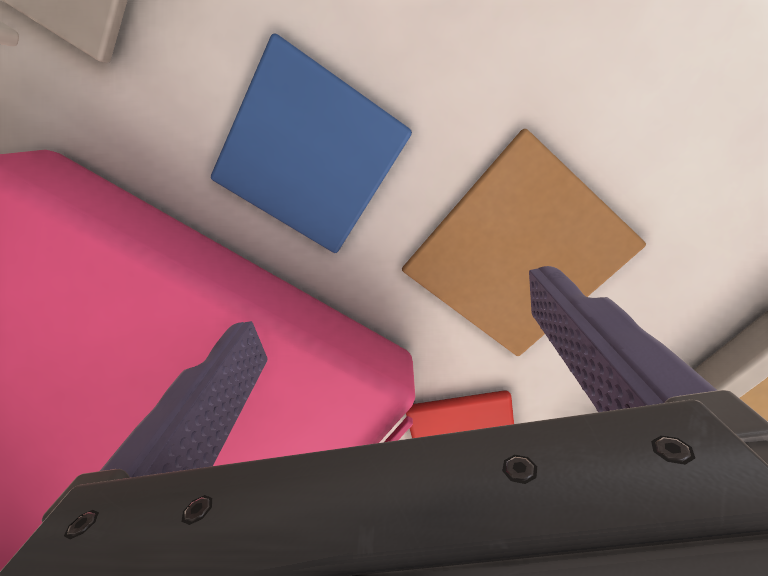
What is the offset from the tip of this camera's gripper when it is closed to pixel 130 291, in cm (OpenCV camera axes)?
(-12.5, -1.0, 3.0)

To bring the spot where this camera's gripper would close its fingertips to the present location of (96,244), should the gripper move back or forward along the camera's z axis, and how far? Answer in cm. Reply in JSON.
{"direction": "forward", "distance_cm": 2.1}

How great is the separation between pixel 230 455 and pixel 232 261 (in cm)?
11.8

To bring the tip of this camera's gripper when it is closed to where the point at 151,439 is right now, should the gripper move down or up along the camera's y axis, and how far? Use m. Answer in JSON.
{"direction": "down", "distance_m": 0.027}

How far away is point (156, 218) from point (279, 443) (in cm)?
14.4

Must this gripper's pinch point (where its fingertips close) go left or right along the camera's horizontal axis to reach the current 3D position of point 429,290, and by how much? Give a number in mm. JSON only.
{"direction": "right", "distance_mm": 25}

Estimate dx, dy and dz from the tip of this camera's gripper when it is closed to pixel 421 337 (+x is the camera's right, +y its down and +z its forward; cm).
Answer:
(2.2, 2.1, 9.6)

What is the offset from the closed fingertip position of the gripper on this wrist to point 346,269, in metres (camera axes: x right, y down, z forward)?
(-0.025, -0.023, 0.077)

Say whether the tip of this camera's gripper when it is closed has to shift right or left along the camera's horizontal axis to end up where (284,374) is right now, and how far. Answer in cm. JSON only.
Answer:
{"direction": "left", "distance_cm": 5.6}

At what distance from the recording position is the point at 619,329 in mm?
98

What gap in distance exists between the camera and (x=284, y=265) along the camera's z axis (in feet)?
0.751

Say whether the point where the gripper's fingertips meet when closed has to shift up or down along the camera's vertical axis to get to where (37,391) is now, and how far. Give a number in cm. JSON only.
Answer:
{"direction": "down", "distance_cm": 4.6}

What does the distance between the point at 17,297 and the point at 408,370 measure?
205 millimetres

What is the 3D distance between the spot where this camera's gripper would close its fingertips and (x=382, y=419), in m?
0.087

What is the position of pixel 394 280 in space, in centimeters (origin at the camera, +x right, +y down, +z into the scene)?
(0.6, -0.5, 23.1)

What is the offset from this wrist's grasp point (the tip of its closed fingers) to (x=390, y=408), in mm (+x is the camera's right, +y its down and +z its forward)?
(1, 55, 57)

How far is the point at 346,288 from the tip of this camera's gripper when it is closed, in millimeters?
87

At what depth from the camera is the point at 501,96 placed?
7.37 inches

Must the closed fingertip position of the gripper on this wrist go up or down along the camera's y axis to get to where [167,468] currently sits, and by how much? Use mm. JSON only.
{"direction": "down", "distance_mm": 33}

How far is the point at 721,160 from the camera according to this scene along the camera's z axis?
0.197m
